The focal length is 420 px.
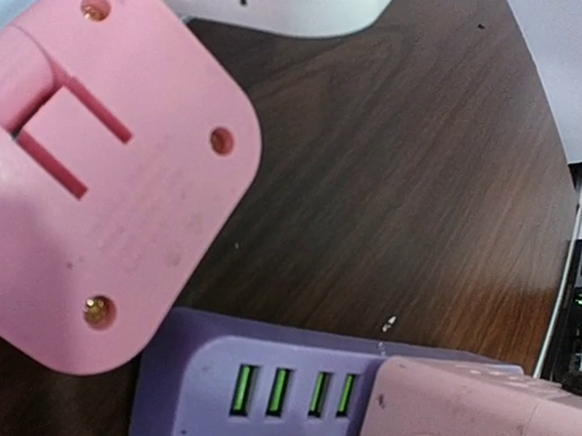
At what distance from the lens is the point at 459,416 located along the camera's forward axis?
0.260 ft

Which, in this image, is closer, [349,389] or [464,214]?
[349,389]

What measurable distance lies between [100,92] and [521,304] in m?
0.304

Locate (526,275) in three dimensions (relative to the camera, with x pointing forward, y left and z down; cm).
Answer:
(28.5, -18.1, 4.2)

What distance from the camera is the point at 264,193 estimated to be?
0.139m

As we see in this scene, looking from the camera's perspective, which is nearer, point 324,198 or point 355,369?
point 355,369

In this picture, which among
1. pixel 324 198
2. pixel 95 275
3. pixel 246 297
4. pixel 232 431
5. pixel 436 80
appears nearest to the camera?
pixel 95 275

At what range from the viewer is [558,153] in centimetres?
38.7

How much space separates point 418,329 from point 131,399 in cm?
13.3

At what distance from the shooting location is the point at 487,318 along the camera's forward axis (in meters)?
0.235

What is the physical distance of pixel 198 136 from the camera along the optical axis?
3.05 inches

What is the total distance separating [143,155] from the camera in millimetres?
70

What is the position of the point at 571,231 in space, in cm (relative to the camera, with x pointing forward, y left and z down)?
(39.5, -31.1, 1.0)

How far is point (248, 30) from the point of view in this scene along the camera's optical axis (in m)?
0.141

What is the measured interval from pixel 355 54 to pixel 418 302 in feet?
0.384

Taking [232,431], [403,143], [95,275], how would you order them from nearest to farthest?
[95,275]
[232,431]
[403,143]

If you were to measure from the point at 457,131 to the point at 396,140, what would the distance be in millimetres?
66

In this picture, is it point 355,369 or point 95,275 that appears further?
point 355,369

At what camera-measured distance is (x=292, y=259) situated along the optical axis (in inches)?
5.61

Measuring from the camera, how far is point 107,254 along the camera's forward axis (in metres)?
0.065

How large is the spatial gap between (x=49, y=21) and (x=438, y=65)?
21.7cm

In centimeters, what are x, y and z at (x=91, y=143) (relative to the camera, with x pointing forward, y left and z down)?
(6.4, 3.3, -1.3)

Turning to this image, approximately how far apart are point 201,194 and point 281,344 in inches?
1.46
